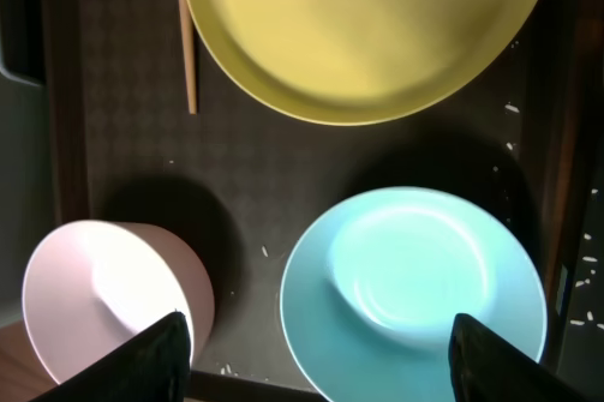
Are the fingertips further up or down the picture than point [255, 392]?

Up.

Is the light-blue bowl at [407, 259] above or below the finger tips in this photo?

Above.

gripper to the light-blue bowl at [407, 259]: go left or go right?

Right.

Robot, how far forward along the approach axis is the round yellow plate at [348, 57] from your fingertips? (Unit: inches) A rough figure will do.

6 in.

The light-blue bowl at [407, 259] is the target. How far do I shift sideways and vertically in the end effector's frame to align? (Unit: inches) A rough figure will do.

Right: 2 in and down: 2 in.

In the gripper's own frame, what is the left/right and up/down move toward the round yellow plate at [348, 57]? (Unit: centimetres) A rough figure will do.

Right: 2 cm and up: 6 cm.

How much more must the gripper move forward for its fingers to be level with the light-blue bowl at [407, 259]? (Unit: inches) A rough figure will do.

5 in.

